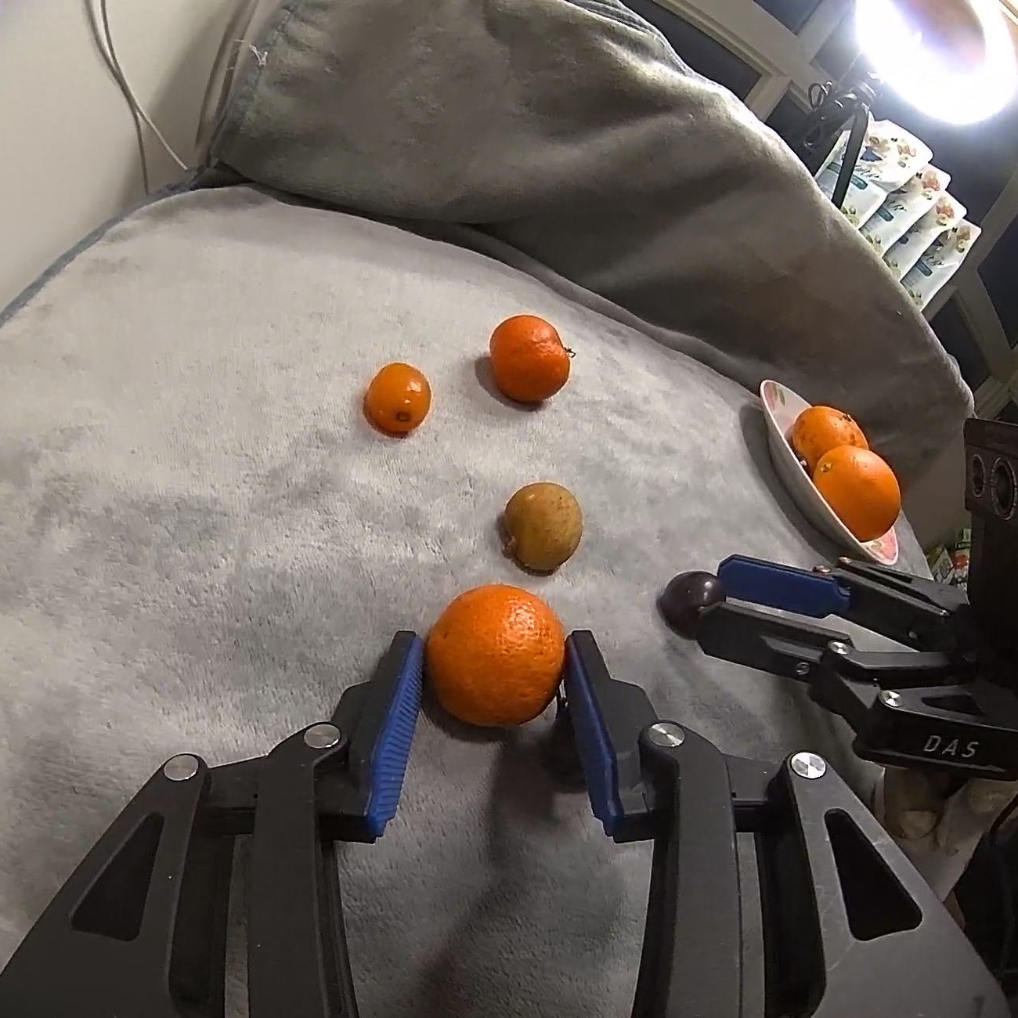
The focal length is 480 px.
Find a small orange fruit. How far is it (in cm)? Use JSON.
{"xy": [496, 644], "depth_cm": 10.7}
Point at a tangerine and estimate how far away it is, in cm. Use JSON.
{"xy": [818, 429], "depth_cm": 30.9}
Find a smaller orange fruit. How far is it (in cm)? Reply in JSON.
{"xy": [396, 401], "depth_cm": 16.6}
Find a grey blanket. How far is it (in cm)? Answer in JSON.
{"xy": [149, 532], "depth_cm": 10.8}
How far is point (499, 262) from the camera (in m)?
0.30
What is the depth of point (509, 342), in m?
0.20
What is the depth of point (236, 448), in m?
0.14
